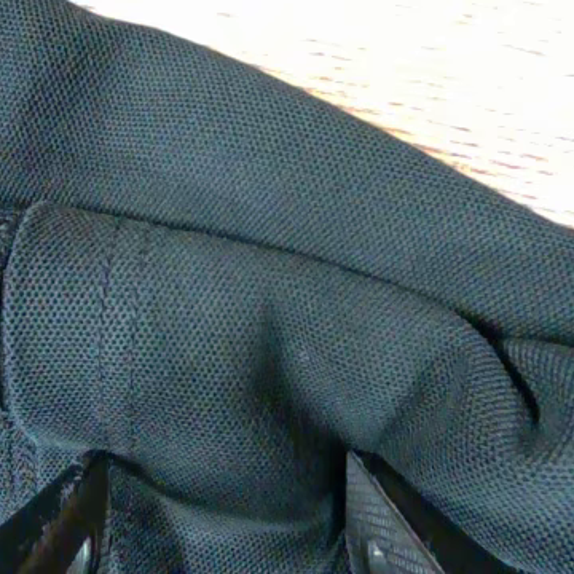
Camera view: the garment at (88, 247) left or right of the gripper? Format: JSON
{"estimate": "left"}

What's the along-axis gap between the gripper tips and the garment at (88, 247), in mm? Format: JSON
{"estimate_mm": 12}

